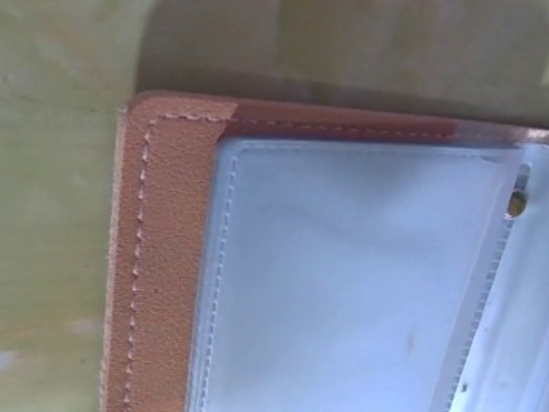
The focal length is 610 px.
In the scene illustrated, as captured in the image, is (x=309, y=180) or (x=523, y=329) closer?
(x=309, y=180)

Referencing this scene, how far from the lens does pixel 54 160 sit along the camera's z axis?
0.282 feet

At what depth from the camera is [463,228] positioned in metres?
0.108

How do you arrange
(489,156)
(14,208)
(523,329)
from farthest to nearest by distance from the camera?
1. (523,329)
2. (489,156)
3. (14,208)

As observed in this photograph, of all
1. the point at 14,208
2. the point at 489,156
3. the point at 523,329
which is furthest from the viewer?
the point at 523,329

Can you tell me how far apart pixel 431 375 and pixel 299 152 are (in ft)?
0.194

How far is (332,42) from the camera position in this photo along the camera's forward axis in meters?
0.097

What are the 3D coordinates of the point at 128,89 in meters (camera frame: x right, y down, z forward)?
(-0.020, -0.016, 0.087)

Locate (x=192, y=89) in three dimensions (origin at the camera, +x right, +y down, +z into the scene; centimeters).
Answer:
(-1.2, -1.7, 9.1)

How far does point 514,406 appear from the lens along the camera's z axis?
13.6cm

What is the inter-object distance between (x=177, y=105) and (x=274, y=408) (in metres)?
0.056

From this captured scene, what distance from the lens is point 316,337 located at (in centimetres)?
10.5

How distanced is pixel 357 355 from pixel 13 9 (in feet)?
0.254

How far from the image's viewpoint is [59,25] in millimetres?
80

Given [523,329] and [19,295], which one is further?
[523,329]

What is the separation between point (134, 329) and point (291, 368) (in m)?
0.028

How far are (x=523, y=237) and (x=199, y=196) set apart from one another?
6.8 centimetres

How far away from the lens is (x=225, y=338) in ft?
0.323

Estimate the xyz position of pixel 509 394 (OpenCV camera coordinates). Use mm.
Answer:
(55, 44, 134)

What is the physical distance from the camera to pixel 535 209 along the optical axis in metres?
0.118

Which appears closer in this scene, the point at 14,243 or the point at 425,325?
the point at 14,243

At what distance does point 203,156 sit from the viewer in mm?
90
